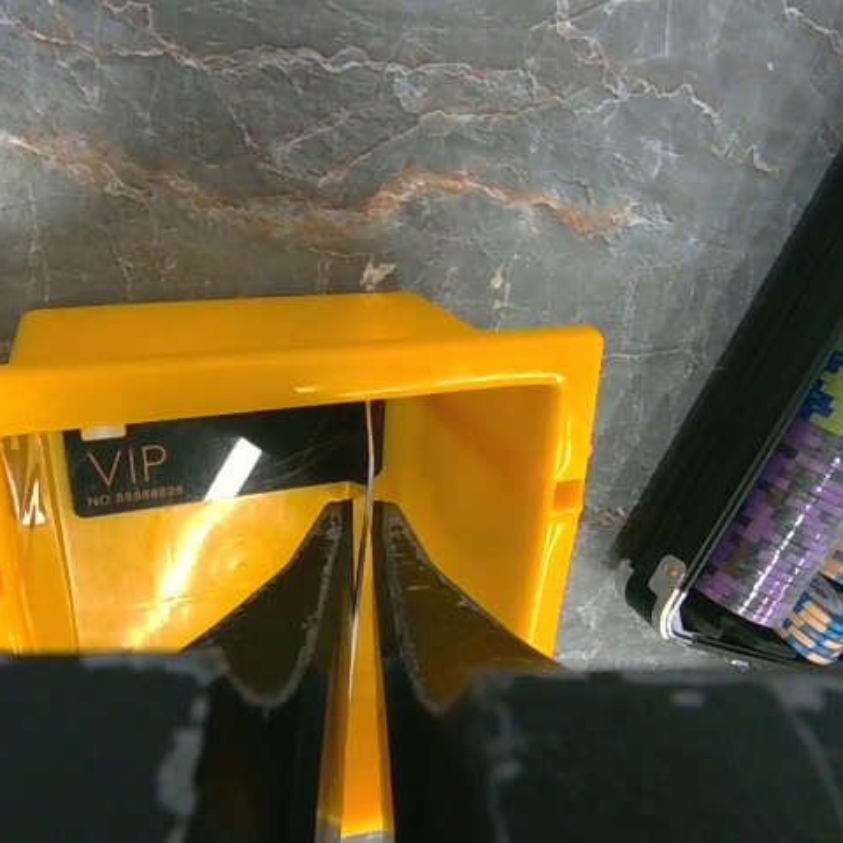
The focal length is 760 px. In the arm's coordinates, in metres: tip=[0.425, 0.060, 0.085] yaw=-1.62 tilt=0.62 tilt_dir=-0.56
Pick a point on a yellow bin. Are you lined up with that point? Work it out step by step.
Yellow bin: pixel (109, 566)
Going straight down, the gripper lands at: (282, 411)
Gap right in the picture: about -0.050 m
Gap up in the picture: about -0.041 m
Picture right, in the arm's axes = (cos(yaw), sin(yaw)) = (cos(-1.62), sin(-1.62)) = (-0.049, -0.999)
Picture up, in the arm's axes = (-sin(yaw), cos(yaw)) = (0.999, -0.049)
Move = gap right * picture right + gap up * picture up = -0.050 * (-0.049, -0.999) + (-0.041) * (0.999, -0.049) = (-0.039, 0.052) m
New position = tip + move = (0.425, 0.060) + (-0.039, 0.052) = (0.386, 0.112) m
Distance to move = sqrt((-0.039)^2 + 0.052^2) = 0.065 m
Lined up (within 0.02 m)? 0.065 >= 0.02, so no
